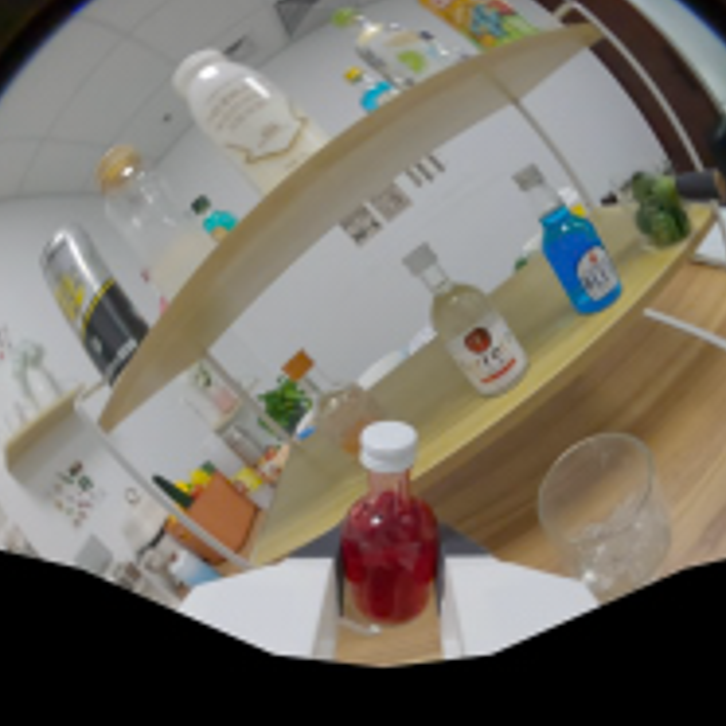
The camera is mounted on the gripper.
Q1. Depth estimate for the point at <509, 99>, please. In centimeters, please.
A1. 23.9 cm

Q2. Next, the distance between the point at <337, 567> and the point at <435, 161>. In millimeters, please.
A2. 2053 mm

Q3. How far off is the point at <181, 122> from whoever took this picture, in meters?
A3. 1.521 m

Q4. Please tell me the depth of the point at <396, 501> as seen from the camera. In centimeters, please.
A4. 9.6 cm

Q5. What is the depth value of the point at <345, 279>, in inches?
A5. 76.0 in

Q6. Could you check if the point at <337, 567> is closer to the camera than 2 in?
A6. nope

